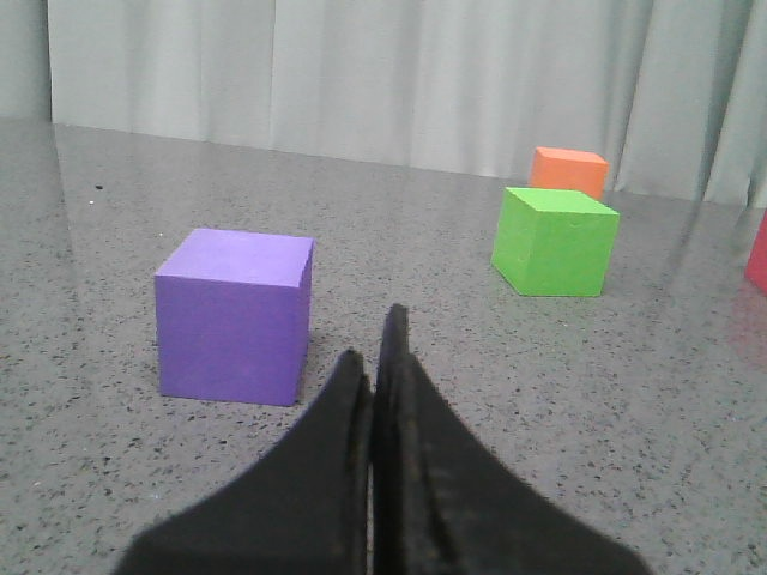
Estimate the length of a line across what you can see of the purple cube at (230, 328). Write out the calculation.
Actual size ~ 8.1 cm
Endpoints: (226, 400), (236, 231)
Size in the image = sqrt((236 - 226)**2 + (400 - 231)**2) = 169 px
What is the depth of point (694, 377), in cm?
32.5
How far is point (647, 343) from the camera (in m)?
0.36
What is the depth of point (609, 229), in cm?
39.7
